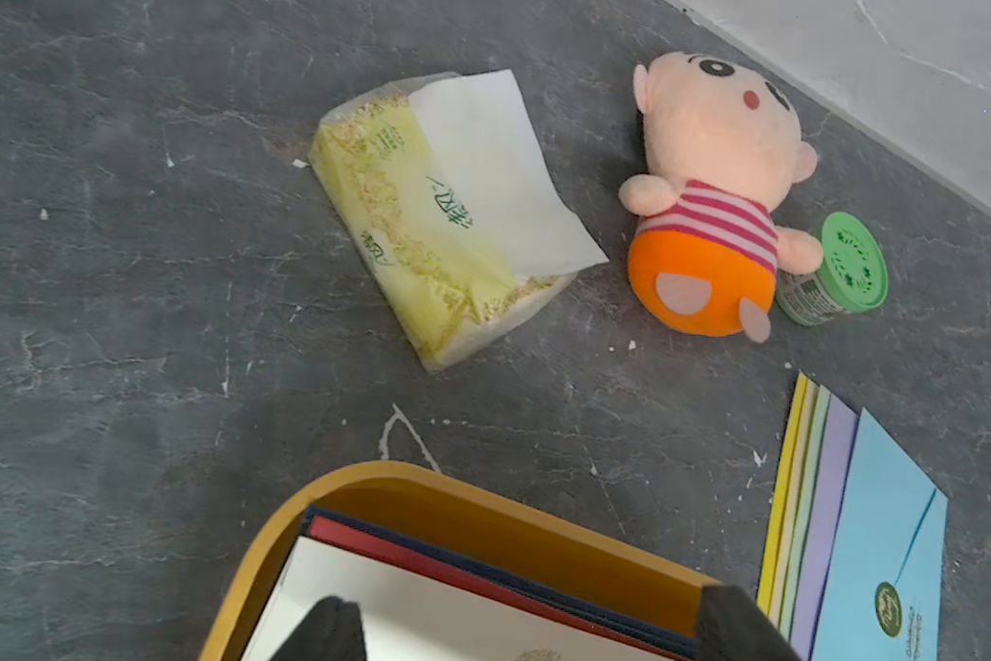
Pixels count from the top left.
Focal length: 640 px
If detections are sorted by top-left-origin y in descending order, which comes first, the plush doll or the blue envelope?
The blue envelope.
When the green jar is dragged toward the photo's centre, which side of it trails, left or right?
Right.
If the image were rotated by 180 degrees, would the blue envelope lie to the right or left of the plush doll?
Left.
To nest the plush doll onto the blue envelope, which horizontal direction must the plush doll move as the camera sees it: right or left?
Right.
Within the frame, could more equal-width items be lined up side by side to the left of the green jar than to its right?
Yes.
